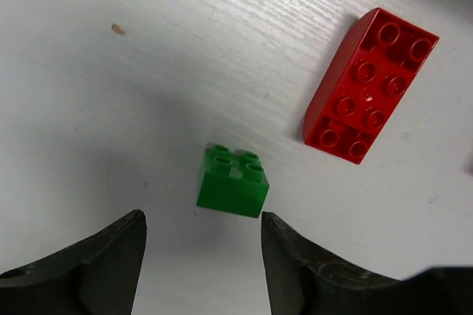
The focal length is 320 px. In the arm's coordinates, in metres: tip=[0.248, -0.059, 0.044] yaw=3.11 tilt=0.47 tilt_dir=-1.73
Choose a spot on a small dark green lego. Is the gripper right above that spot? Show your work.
Small dark green lego: pixel (234, 180)
Where the gripper would land: (202, 213)
Offset right in the image: about 0.015 m
Offset up in the image: about 0.017 m
Image right, in the arm's axes = (cos(yaw), sin(yaw)) = (cos(3.11), sin(3.11)) = (-1.000, 0.032)
Image up, in the arm's axes = (-sin(yaw), cos(yaw)) = (-0.032, -1.000)
Move = offset right * image right + offset up * image up = 0.015 * (-1.000, 0.032) + 0.017 * (-0.032, -1.000) = (-0.016, -0.017) m
Goal = tip + move = (0.248, -0.059) + (-0.016, -0.017) = (0.232, -0.076) m
Length of the move = sqrt((-0.016)^2 + (-0.017)^2) = 0.023 m
Lined up (within 0.02 m)? 0.023 >= 0.02, so no
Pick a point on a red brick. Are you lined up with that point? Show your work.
Red brick: pixel (369, 84)
Where the gripper would land: (202, 213)
Offset right in the image: about 0.075 m
Offset up in the image: about 0.058 m
Image right, in the arm's axes = (cos(yaw), sin(yaw)) = (cos(3.11), sin(3.11)) = (-1.000, 0.032)
Image up, in the arm's axes = (-sin(yaw), cos(yaw)) = (-0.032, -1.000)
Move = offset right * image right + offset up * image up = 0.075 * (-1.000, 0.032) + 0.058 * (-0.032, -1.000) = (-0.077, -0.056) m
Goal = tip + move = (0.248, -0.059) + (-0.077, -0.056) = (0.171, -0.115) m
Length of the move = sqrt((-0.077)^2 + (-0.056)^2) = 0.095 m
Lined up (within 0.02 m)? 0.095 >= 0.02, so no
